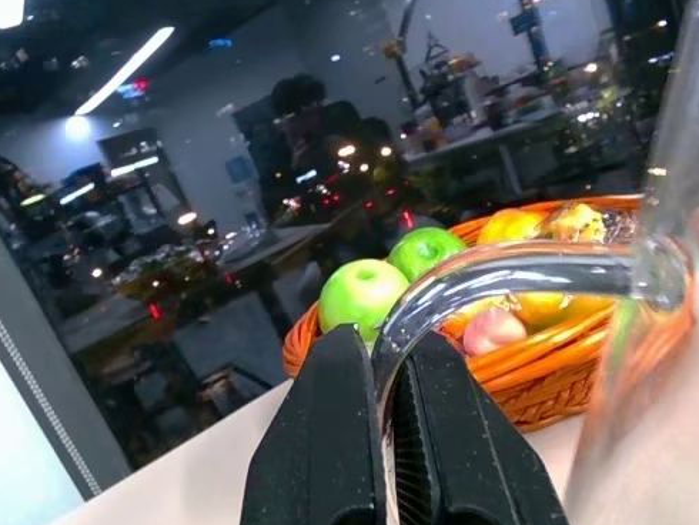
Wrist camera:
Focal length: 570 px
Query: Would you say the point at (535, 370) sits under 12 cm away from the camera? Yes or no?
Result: no
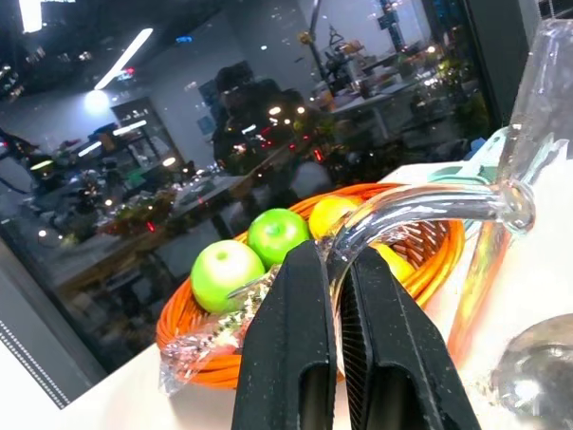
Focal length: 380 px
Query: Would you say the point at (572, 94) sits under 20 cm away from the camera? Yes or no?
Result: yes
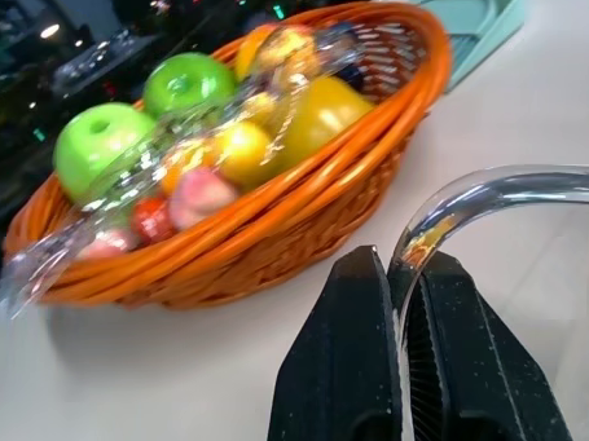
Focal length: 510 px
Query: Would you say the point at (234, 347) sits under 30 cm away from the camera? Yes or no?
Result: yes
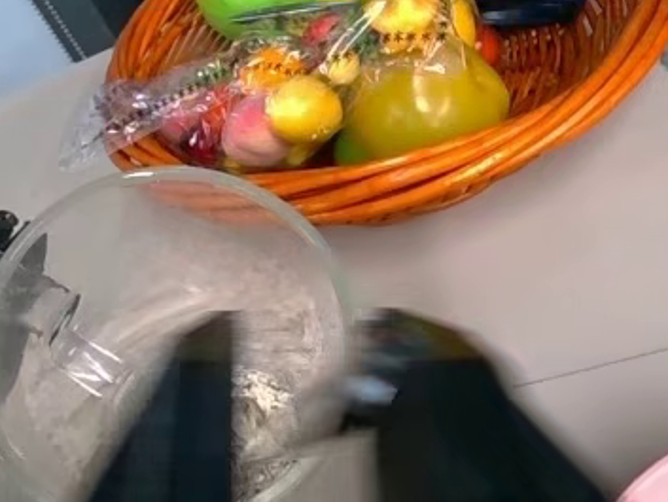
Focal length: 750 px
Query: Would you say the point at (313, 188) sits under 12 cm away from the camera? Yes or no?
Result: no
